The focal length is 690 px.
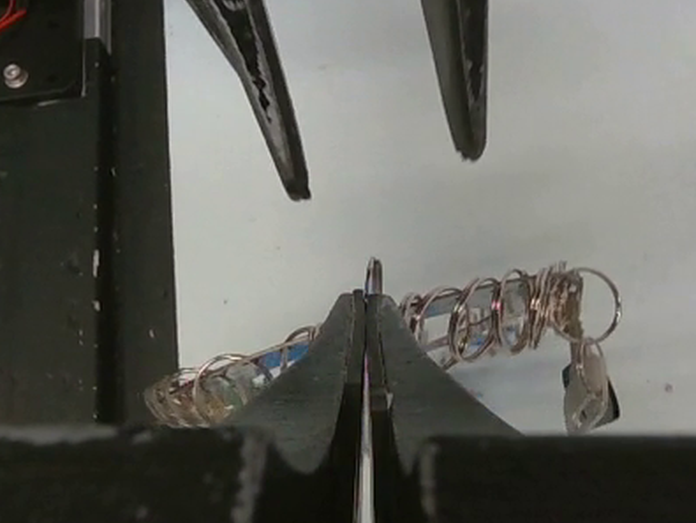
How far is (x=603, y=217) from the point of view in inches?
15.11

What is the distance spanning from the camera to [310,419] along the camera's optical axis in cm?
8.2

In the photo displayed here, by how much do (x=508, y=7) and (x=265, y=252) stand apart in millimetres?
221

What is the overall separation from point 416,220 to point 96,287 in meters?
0.180

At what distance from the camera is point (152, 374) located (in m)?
0.369

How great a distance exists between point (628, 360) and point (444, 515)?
1.170ft

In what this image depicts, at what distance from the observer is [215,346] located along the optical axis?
372 mm

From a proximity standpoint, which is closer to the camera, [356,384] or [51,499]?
[51,499]

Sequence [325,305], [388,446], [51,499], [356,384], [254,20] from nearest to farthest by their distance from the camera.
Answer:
[51,499] → [388,446] → [356,384] → [254,20] → [325,305]

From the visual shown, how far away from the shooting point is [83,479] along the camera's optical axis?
1.33 inches

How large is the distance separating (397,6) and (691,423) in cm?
29.8

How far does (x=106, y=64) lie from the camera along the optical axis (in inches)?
17.06

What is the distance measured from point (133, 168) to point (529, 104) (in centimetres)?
24.1

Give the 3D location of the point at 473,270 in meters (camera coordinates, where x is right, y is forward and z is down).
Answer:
(0.069, 0.377, 0.005)

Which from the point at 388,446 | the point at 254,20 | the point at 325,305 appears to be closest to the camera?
the point at 388,446

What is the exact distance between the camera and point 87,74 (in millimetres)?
422

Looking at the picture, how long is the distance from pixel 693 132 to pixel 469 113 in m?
0.313

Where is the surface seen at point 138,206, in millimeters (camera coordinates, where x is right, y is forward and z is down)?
(-122, 404, -32)

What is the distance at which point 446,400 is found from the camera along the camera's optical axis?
0.289 ft

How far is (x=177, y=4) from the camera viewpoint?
44.2 cm

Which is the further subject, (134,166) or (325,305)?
(134,166)

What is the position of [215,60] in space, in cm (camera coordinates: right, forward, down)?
(-8.2, 42.7, -12.5)

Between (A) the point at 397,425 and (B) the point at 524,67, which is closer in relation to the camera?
(A) the point at 397,425
